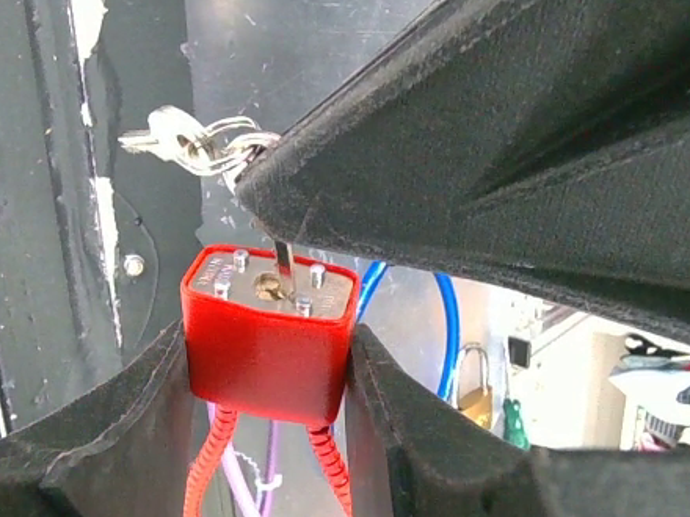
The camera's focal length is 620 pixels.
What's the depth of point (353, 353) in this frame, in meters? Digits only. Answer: 0.122
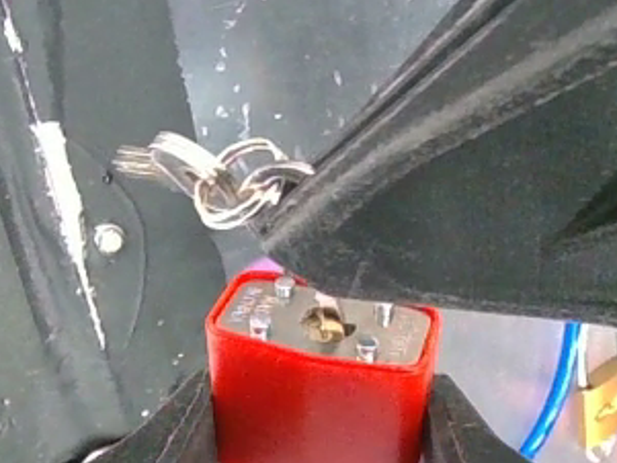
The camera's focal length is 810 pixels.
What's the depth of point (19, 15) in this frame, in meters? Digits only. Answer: 0.290
